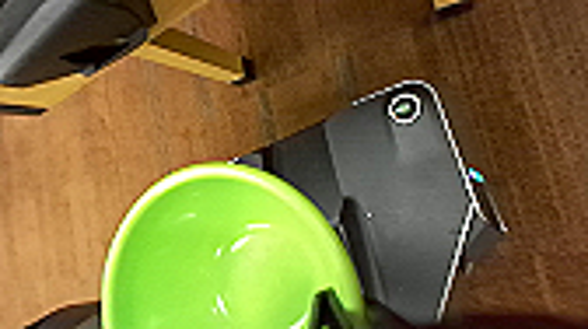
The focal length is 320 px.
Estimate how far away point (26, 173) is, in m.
2.385
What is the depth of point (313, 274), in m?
0.148
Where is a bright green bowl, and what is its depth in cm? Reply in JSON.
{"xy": [229, 264], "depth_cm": 16.7}
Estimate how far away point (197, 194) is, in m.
0.150
